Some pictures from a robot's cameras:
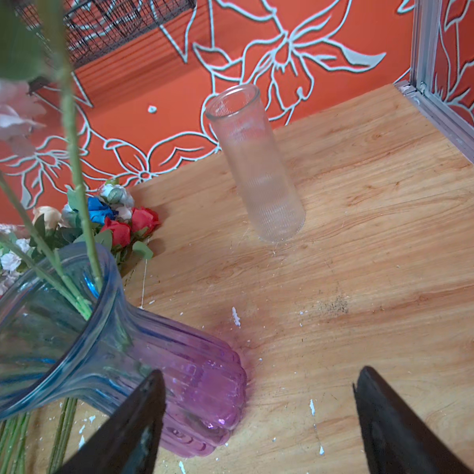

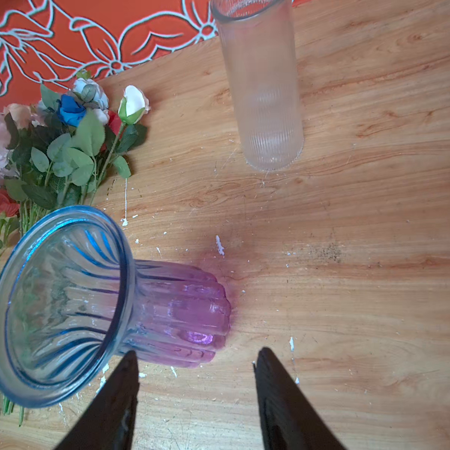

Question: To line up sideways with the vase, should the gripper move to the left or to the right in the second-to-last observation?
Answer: left

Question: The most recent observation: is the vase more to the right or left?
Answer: left

